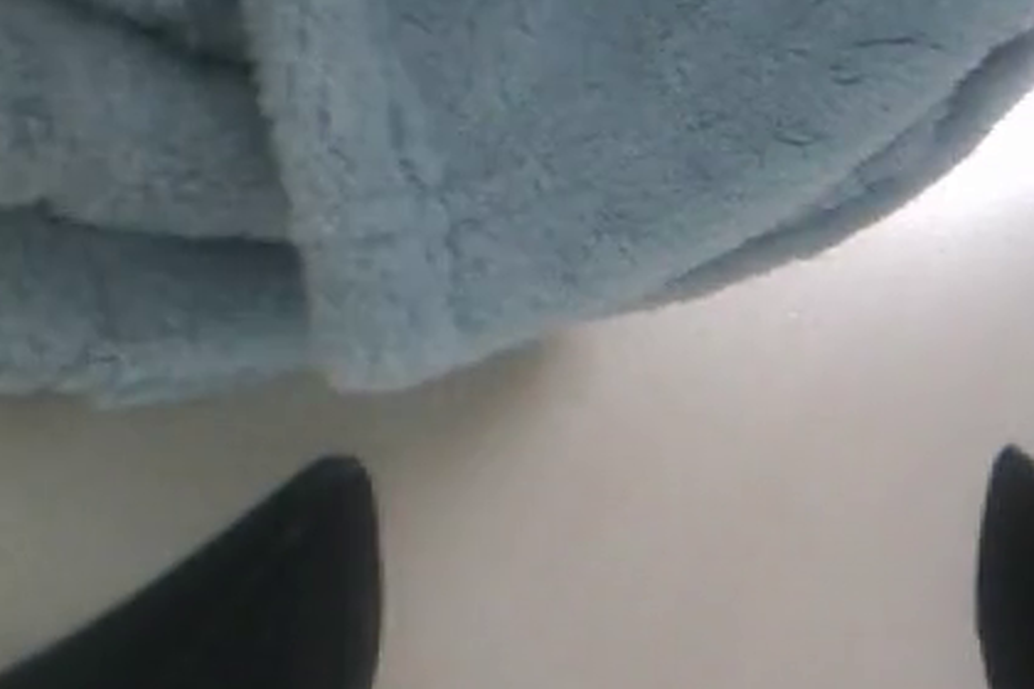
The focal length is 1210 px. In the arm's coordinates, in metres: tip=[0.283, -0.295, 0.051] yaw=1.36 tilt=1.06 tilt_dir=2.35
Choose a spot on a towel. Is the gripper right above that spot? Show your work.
Towel: pixel (372, 60)
Spot straight below the gripper: (304, 673)
Error right in the image ≈ -0.029 m (as if seen from straight overhead; perspective puts the point's pixel right of the landing spot)
Error up in the image ≈ 0.063 m
Image right, in the arm's axes = (cos(yaw), sin(yaw)) = (cos(1.36), sin(1.36)) = (0.209, 0.978)
Image up, in the arm's axes = (-sin(yaw), cos(yaw)) = (-0.978, 0.209)
Move = error right · image right + error up · image up = -0.029 · (0.209, 0.978) + 0.063 · (-0.978, 0.209) = (-0.068, -0.015) m
Goal = tip + move = (0.283, -0.295) + (-0.068, -0.015) = (0.215, -0.310) m
Distance to move = √((-0.068)² + (-0.015)²) = 0.070 m
Lined up (within 0.02 m)? 0.070 ≥ 0.02, so no
